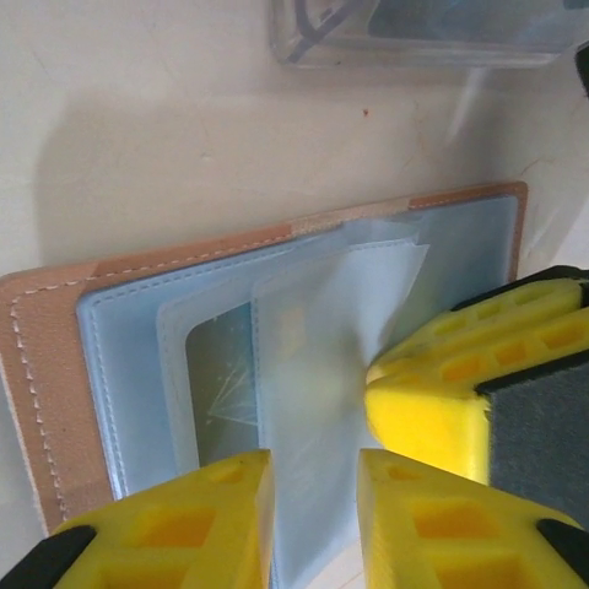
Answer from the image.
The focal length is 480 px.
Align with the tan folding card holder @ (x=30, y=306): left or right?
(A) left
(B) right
(A) left
